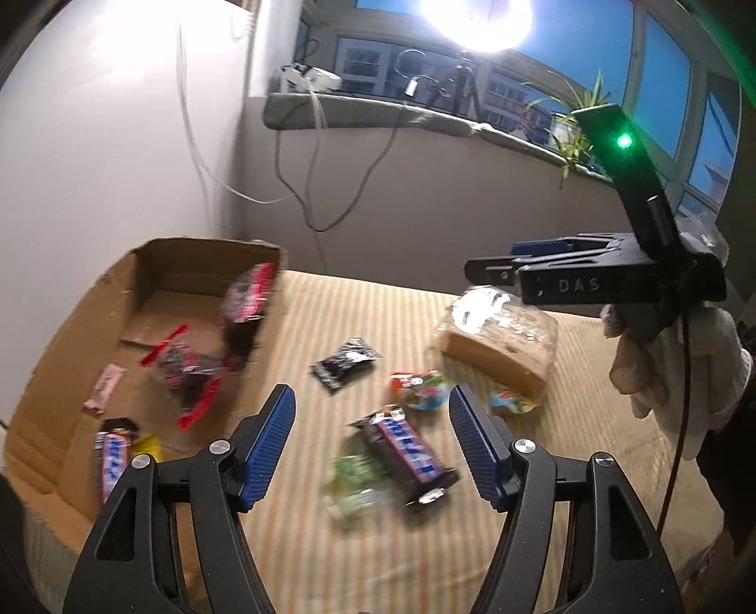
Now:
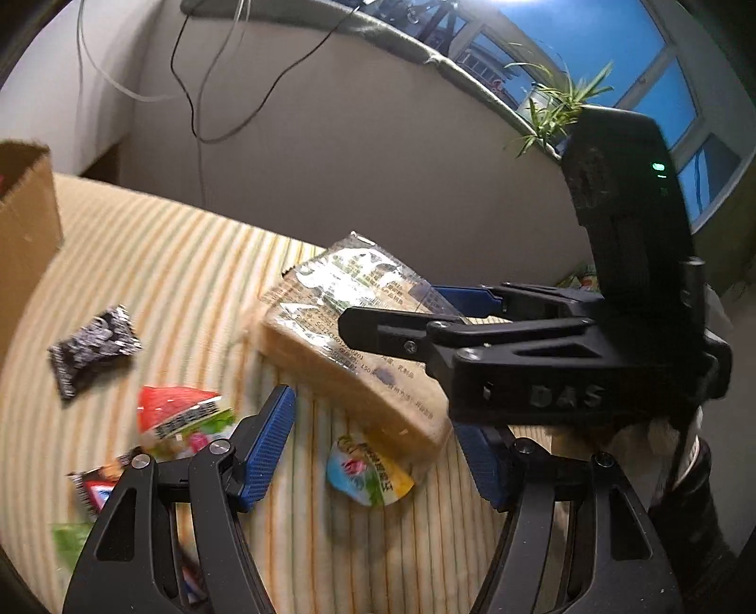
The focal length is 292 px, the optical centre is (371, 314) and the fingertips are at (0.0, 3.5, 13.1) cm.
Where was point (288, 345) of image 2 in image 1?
[461, 341]
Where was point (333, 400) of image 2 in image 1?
[485, 369]
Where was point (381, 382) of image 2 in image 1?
[510, 351]
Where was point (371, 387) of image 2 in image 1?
[505, 354]
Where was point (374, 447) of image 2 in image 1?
[512, 389]
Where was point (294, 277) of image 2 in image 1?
[454, 309]
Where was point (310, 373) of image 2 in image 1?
[471, 356]
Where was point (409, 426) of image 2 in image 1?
[528, 370]
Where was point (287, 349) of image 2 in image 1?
[460, 344]
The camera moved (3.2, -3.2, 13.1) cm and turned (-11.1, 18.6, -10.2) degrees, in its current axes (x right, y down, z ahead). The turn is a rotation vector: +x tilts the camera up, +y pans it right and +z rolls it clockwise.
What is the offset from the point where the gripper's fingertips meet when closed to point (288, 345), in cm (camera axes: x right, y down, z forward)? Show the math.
Match in image 1: (461, 341)
Lens distortion: too large to triangulate
Estimated depth ≈ 12.3 cm
Right of the camera = (x - centre x) * depth / focal length = (288 - 371) * 12.3 / 292 = -3.5 cm
Down from the camera = (y - centre y) * depth / focal length = (345 - 314) * 12.3 / 292 = 1.3 cm
Offset = (right, down, depth) - fingertips = (-3.5, 1.3, 12.3) - (0.0, 3.5, 13.1) = (-3.5, -2.2, -0.8) cm
Would closing now pinch that exact spot? no
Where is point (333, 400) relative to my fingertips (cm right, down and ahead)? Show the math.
Match in image 1: (485, 369)
Lens distortion: too large to triangulate
Estimated depth ≈ 13.7 cm
Right of the camera ≈ -1.8 cm
Down from the camera ≈ 4.2 cm
Offset = (right, down, depth) - fingertips = (-1.8, 4.2, 13.7) - (0.0, 3.5, 13.1) = (-1.8, 0.7, 0.6) cm
Would closing now pinch that exact spot? yes
